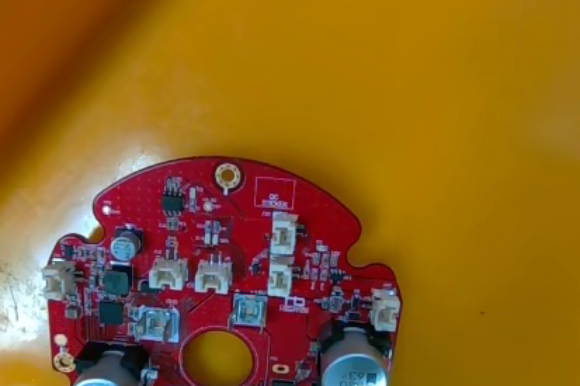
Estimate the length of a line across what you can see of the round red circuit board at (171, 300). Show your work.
True size ≈ 8.9 cm
Edges: (47, 265), (392, 364)
Size in the image = sqrt((392 - 47)^2 + (364 - 265)^2) = 359 px
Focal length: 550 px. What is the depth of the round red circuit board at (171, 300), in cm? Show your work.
Distance from the camera = focal length * true size / size in the image = 550 * 8.9 / 359 = 13.6 cm
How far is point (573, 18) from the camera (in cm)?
13.5
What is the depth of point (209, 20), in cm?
13.8
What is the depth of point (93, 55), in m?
0.140
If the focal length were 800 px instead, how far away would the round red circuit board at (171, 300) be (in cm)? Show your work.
Distance from the camera = focal length * true size / size in the image = 800 * 8.9 / 359 = 19.8 cm
